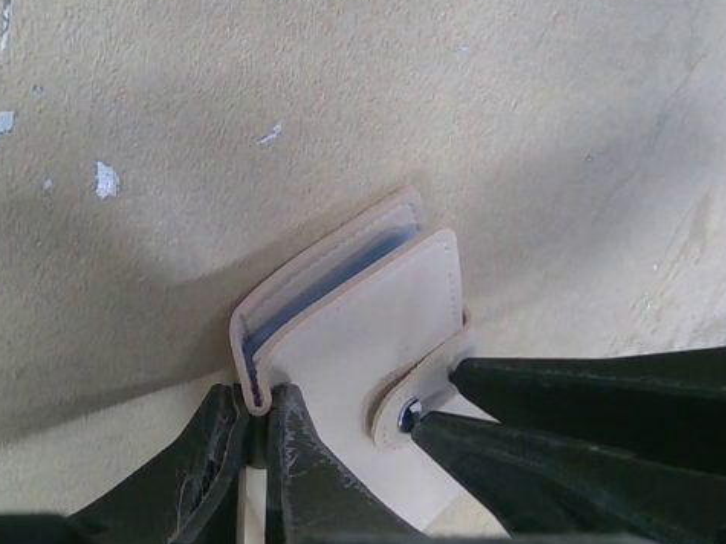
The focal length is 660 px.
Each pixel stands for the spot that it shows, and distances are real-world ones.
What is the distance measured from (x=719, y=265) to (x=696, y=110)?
9.5 cm

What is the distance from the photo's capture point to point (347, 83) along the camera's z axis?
148 millimetres

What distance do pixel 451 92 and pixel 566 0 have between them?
4.3cm

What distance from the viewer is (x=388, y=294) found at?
157 millimetres

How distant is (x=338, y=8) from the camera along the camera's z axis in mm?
139

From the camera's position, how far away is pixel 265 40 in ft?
0.43

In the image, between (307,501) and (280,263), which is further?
(280,263)

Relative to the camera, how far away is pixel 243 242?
0.484ft

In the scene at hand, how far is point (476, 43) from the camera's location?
6.56 inches

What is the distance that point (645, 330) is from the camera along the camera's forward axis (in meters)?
0.29

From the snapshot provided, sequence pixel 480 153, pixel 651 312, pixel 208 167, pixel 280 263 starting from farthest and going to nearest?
pixel 651 312
pixel 480 153
pixel 280 263
pixel 208 167

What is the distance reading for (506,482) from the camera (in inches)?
5.88

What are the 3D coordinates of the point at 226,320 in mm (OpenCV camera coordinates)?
(-32, 11, 153)

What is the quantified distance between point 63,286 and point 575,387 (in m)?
0.11

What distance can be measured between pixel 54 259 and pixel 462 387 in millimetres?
109

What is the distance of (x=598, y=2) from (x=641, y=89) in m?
0.04

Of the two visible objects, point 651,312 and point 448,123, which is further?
point 651,312

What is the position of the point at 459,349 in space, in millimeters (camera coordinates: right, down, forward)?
(26, 21, 182)

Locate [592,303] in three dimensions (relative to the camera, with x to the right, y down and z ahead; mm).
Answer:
(85, 12, 254)

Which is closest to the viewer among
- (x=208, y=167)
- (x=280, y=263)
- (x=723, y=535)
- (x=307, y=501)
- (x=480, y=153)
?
(x=307, y=501)

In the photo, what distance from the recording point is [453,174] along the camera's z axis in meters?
0.18

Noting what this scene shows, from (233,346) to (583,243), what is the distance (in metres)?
0.14

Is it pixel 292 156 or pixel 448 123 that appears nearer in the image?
pixel 292 156
